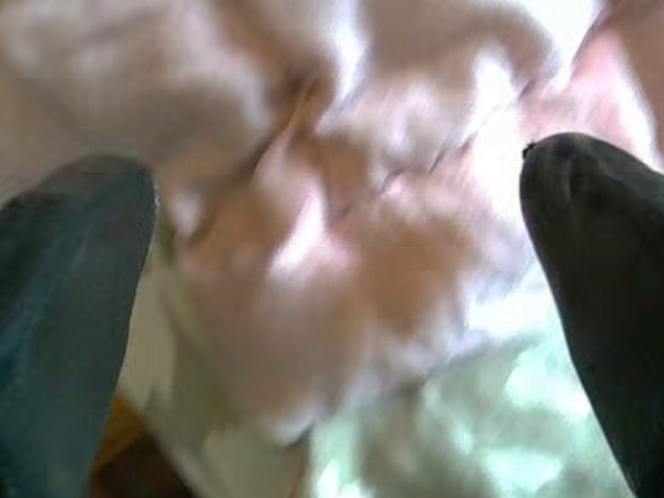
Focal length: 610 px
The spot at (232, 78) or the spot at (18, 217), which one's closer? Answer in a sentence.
The spot at (18, 217) is closer to the camera.
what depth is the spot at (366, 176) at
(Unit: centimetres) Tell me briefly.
Approximately 11.3 cm.
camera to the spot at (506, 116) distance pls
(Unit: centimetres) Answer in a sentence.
I'd estimate 11.6 cm.
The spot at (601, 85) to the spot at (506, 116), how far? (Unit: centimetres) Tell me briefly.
About 2.4 cm apart.
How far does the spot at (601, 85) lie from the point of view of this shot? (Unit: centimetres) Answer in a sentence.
I'd estimate 12.2 cm.
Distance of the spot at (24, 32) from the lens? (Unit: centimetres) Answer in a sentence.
I'd estimate 11.3 cm.
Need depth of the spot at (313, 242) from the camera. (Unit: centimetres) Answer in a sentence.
I'd say 11.5 cm.
